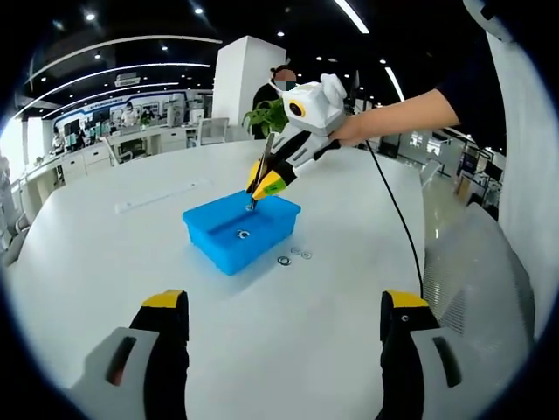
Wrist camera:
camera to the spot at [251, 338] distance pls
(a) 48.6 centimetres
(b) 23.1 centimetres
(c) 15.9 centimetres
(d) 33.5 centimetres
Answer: (c)
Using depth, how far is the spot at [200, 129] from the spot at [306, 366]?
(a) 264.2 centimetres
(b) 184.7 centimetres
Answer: (a)
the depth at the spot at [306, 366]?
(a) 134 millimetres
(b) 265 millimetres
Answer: (a)
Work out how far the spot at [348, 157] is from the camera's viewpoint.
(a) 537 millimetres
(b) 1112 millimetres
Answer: (b)
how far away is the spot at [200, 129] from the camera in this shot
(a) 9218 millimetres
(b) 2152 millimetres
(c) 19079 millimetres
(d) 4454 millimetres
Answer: (b)
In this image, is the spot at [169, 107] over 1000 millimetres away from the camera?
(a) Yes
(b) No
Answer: (a)
